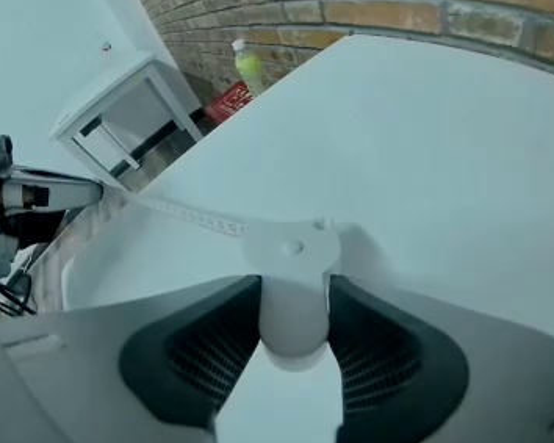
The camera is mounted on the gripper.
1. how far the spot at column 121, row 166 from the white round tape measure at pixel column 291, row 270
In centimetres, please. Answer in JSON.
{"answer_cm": 216.1}
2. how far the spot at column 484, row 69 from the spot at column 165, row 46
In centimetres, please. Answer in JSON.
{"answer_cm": 184.0}
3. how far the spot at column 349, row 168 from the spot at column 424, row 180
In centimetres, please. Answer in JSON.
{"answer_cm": 6.5}
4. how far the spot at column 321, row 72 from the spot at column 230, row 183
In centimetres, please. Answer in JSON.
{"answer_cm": 21.3}
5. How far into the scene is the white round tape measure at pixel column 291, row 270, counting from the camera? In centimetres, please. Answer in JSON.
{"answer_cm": 10.9}
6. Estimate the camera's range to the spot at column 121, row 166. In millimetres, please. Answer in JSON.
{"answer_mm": 1773}
